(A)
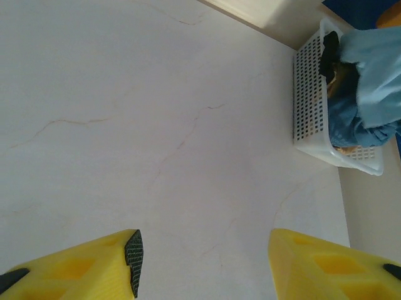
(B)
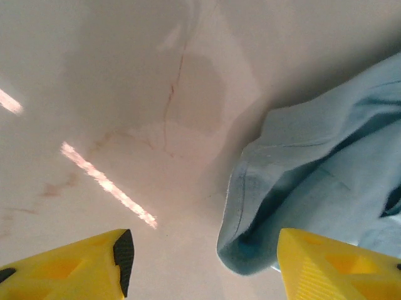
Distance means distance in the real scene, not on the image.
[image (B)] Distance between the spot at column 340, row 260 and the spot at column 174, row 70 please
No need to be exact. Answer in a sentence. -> The distance of the spot at column 340, row 260 from the spot at column 174, row 70 is about 9 cm.
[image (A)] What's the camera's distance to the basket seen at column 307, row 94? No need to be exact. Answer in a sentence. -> The basket seen at column 307, row 94 is at a depth of 57 cm.
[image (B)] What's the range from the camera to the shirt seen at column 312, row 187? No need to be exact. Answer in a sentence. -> The camera is separated from the shirt seen at column 312, row 187 by 13 cm.
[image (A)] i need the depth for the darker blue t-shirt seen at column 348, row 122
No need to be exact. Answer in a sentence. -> The image puts the darker blue t-shirt seen at column 348, row 122 at a depth of 53 cm.
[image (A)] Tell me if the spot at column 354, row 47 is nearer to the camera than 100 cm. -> Yes
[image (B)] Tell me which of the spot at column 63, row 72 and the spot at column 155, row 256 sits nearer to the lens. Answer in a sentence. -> From the camera's viewpoint, the closer of the spot at column 63, row 72 and the spot at column 155, row 256 is the spot at column 63, row 72.
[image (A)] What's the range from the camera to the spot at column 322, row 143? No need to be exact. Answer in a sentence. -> From the look of it, the spot at column 322, row 143 is 51 cm from the camera.
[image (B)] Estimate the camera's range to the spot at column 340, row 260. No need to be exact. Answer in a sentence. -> The camera's distance to the spot at column 340, row 260 comes out to 7 cm.
